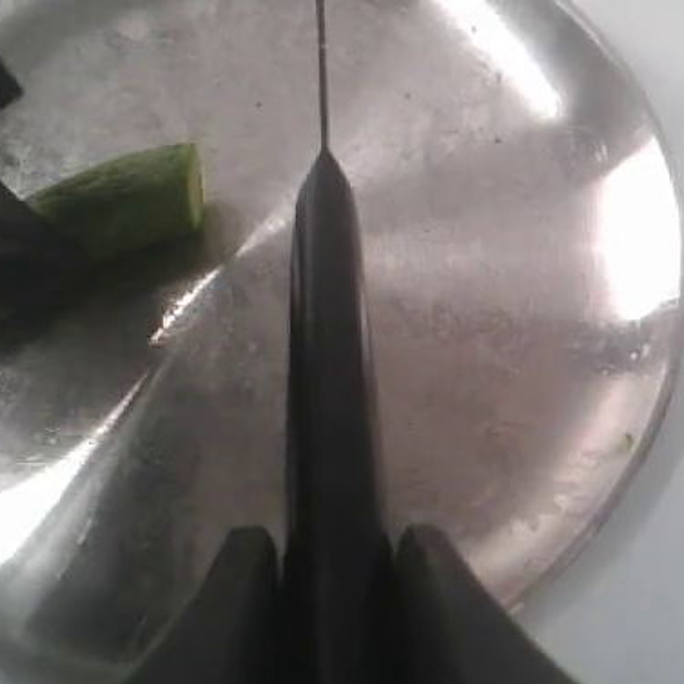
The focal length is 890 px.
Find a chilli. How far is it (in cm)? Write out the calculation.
Position in the image: (126, 196)
Opposite edges: (108, 161), (133, 250)
Apparent span = √((133 − 108)² + (250 − 161)²) = 92 px
Real span ≈ 2.7 cm
Distance from the camera = focal length × real span / apparent span = 890 × 2.7 / 92 = 26.1 cm
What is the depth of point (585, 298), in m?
0.26
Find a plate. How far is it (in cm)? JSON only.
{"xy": [541, 274], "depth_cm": 26.5}
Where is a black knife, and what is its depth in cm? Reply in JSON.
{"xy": [329, 363], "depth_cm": 13.4}
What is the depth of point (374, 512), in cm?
12.1
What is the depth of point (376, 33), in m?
0.30
